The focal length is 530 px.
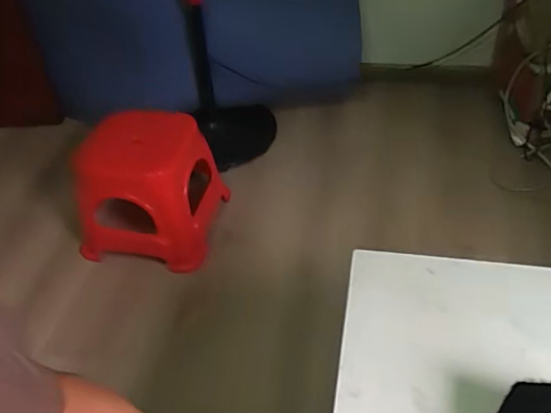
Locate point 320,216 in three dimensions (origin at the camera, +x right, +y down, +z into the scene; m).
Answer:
(0.119, 0.027, 1.392)

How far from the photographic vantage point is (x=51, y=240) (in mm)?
1451

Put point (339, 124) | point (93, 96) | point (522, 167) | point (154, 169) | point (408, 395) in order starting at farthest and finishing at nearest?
point (93, 96) > point (339, 124) > point (522, 167) > point (154, 169) > point (408, 395)

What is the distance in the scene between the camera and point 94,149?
111.1 centimetres

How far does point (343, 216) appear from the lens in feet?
4.568

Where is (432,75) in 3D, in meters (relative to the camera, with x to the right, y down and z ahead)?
(0.506, -0.423, 1.699)

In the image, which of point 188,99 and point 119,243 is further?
point 188,99

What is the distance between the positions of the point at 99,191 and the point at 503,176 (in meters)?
1.014

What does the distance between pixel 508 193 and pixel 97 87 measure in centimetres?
125.7

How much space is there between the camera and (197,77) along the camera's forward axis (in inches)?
58.95

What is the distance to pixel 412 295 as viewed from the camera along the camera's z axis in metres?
0.610

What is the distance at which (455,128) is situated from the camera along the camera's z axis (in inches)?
58.59

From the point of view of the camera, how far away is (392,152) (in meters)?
1.480

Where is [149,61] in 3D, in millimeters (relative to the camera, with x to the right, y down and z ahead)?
(-365, -419, 1521)

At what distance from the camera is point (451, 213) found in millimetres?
1383

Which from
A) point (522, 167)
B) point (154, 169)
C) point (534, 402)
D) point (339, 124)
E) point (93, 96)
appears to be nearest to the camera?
point (534, 402)

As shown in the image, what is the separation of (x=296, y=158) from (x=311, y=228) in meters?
0.221

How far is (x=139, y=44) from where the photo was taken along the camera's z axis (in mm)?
1495

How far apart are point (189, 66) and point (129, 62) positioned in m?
0.201

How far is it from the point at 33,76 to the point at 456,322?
990 mm

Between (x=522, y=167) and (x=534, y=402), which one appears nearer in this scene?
(x=534, y=402)

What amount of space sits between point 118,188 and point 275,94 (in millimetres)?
558

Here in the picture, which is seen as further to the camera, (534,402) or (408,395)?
(408,395)
